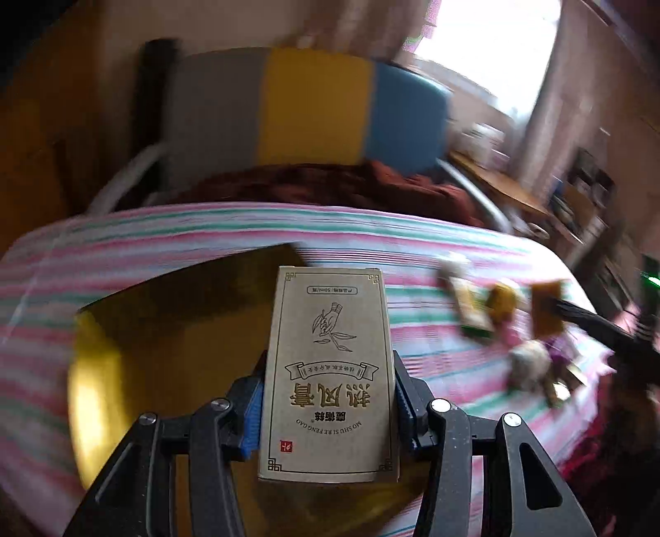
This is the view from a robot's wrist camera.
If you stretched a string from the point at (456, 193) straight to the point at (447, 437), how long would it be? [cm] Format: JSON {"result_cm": 65.3}
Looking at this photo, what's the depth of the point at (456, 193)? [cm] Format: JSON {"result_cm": 56.2}
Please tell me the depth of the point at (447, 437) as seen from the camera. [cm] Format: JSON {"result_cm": 5.8}
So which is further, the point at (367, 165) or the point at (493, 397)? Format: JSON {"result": "point at (367, 165)"}
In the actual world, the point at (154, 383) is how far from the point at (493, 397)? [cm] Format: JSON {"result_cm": 39.2}
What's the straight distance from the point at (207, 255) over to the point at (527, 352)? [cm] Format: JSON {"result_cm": 46.5}
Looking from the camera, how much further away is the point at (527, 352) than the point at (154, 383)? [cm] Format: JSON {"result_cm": 5.5}
